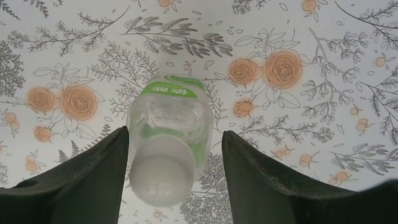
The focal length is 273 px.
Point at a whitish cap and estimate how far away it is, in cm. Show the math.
Position in the image: (160, 173)
Edges: (159, 206), (165, 135)
Apparent size = √((165 - 159)² + (206 - 135)²) = 71 px
Real size ≈ 3.5 cm
Distance from the camera = focal length · real size / apparent size = 273 · 3.5 / 71 = 13.5 cm
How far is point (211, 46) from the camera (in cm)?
27.1
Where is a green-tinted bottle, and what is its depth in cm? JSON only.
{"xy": [166, 119], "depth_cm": 15.6}
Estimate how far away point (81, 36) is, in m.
0.273
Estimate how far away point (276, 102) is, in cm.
28.4
